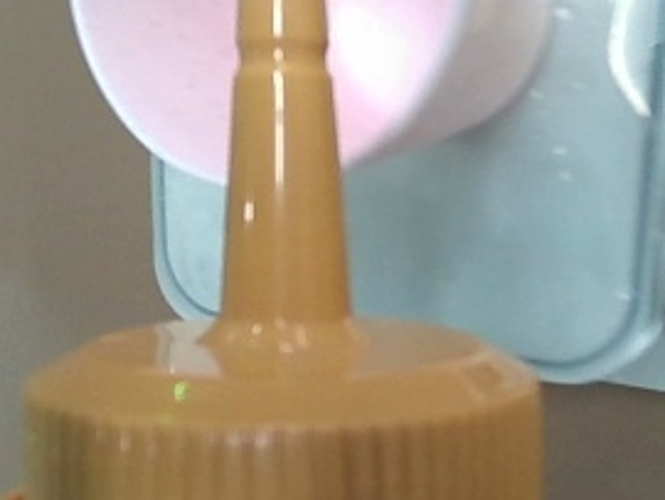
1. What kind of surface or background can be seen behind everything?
The background is a plain, blurry grey-brown surface.
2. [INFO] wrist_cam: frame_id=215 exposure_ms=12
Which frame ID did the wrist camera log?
Frame 215
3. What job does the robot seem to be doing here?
Unclear, perhaps approaching a squeeze bottle
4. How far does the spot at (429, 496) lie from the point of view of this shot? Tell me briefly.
Maybe 8.1 cm.
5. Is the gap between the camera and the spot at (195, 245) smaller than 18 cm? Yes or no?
No.
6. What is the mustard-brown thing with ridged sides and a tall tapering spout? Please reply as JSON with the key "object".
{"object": "nozzle cap of a squeeze bottle"}
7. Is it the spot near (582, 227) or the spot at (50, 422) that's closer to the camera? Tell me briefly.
Closer: the spot at (50, 422)
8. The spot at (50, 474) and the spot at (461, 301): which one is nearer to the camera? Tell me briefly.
The closer one is the spot at (50, 474).
